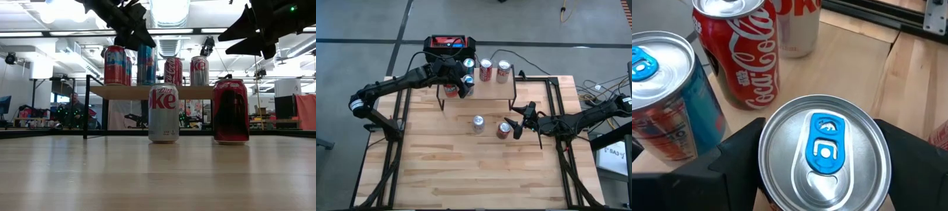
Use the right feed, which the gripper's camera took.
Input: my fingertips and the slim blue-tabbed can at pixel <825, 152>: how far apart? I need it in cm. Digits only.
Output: 2.6
